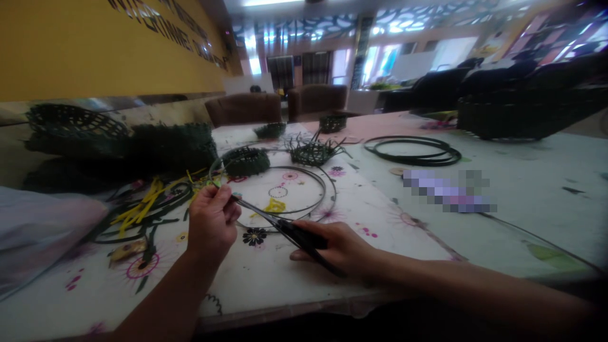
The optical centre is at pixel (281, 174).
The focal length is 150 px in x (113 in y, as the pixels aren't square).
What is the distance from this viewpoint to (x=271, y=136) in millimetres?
870

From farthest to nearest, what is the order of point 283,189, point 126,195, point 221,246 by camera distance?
point 126,195 > point 283,189 > point 221,246

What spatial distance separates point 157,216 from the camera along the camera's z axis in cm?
39.6

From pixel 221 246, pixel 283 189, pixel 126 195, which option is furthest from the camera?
pixel 126 195

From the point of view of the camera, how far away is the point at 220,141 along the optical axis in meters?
0.915

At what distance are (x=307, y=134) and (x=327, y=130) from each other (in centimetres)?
12.0

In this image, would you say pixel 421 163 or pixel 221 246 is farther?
pixel 421 163

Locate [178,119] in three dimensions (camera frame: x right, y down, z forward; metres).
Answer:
(-0.828, -0.590, 1.195)

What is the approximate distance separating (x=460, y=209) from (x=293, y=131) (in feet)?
2.798

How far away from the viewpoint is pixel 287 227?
0.214 meters

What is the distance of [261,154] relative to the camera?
517 millimetres

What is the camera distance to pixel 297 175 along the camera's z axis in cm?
50.0

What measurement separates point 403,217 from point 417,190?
17.9 cm

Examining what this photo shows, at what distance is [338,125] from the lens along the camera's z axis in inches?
33.01

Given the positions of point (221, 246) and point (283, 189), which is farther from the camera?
point (283, 189)

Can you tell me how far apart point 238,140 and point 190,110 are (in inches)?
35.83

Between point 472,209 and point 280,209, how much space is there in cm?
44.2

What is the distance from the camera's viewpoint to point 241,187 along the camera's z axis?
474mm

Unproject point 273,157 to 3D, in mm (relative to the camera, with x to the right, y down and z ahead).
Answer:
(-32, -93, 643)

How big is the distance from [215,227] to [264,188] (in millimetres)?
268

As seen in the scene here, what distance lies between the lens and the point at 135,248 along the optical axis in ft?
1.004

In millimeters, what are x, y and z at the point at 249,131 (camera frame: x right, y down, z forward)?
(-216, -386, 1018)
